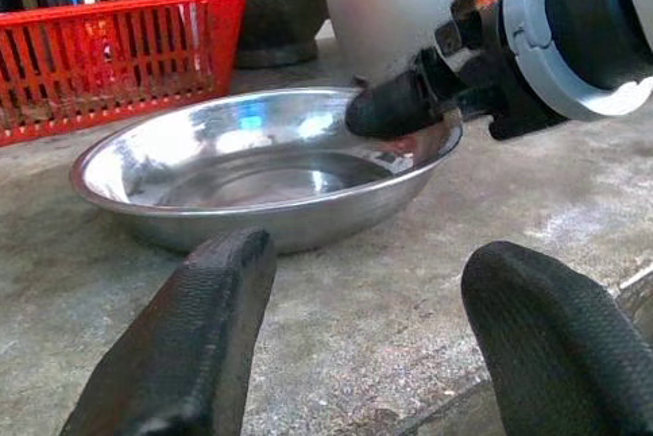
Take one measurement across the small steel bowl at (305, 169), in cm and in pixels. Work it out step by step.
Actual size ~ 13.6 cm
Opposite edges: (73, 183), (439, 161)
Size in pixels = sqrt((439 - 73)**2 + (183 - 161)**2) = 367 px
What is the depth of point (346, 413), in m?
0.132
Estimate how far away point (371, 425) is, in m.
0.129
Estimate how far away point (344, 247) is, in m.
0.207
